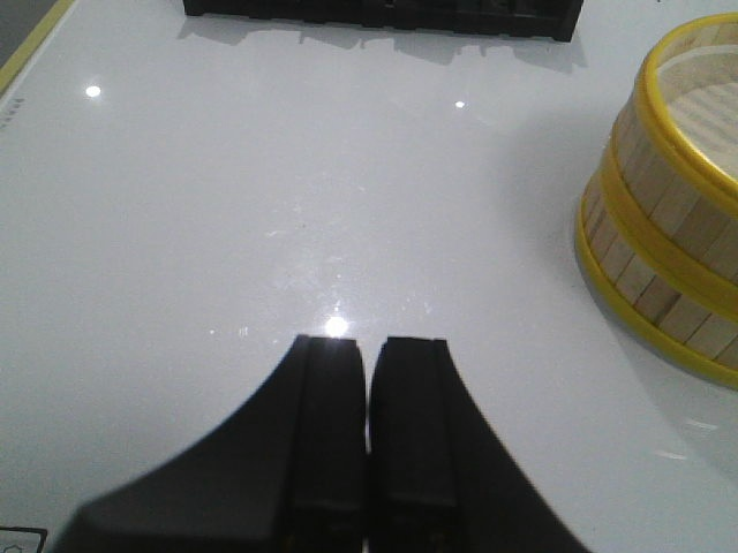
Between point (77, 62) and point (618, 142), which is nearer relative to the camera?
point (618, 142)

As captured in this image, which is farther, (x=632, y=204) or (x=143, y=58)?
(x=143, y=58)

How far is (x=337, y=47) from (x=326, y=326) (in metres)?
0.325

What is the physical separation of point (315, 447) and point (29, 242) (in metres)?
0.400

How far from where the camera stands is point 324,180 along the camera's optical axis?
450 mm

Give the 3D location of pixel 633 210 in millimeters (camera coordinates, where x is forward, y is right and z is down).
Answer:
(338, 157, -24)

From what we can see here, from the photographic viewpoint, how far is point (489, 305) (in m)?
0.381

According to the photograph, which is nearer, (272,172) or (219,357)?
(219,357)

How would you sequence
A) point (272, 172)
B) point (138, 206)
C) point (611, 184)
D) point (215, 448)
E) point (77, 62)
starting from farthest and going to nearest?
1. point (77, 62)
2. point (272, 172)
3. point (138, 206)
4. point (611, 184)
5. point (215, 448)

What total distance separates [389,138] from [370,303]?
170 mm

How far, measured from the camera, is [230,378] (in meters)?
0.341

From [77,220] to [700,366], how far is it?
1.409ft

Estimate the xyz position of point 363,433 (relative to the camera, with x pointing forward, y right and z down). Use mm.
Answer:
(81, -1, 26)

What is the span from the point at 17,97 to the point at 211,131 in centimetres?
18.2

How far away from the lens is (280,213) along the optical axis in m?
0.426

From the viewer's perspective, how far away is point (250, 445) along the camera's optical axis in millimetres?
74

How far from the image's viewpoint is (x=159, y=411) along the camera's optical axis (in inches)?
12.87

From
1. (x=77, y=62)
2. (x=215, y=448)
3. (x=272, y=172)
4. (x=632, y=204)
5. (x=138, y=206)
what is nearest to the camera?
(x=215, y=448)

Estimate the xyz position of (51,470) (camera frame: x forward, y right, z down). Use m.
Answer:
(0.305, -0.171, 0.118)

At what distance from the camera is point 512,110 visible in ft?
1.694

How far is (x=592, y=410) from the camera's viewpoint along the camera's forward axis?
0.337 metres

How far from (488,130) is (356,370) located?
43.3cm

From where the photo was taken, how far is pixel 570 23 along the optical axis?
57.3cm
